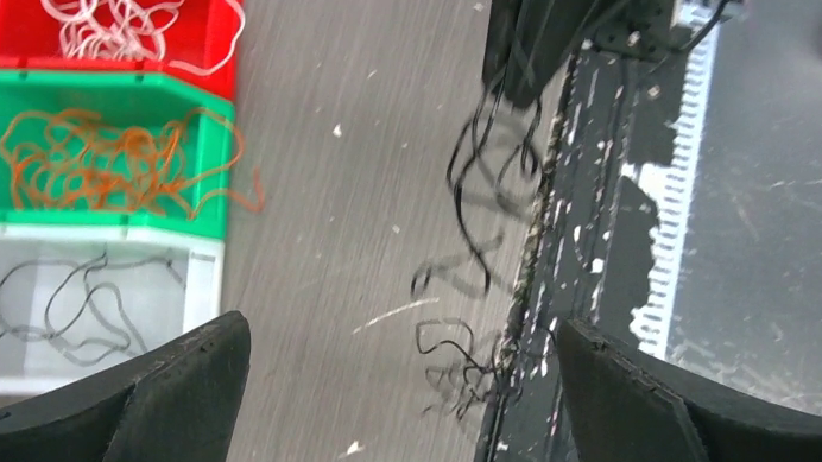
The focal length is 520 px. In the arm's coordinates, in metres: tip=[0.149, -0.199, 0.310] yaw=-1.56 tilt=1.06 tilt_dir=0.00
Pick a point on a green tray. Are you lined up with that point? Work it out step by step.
Green tray: pixel (138, 99)
Where the gripper would land if lowered vertically: (402, 347)
Gap right in the image ≈ -0.214 m
Gap up in the image ≈ 0.195 m
Image right, in the arm's axes = (cos(yaw), sin(yaw)) = (cos(-1.56), sin(-1.56)) = (0.011, -1.000)
Image up, in the arm's axes = (-sin(yaw), cos(yaw)) = (1.000, 0.011)
Move = gap right × image right + gap up × image up = -0.214 × (0.011, -1.000) + 0.195 × (1.000, 0.011) = (0.193, 0.216) m
Target = tip + move = (0.149, -0.199) + (0.193, 0.216) = (0.342, 0.017) m
Length of the move = √(0.193² + 0.216²) = 0.290 m
Lined up (within 0.02 m)? 0.290 ≥ 0.02, so no
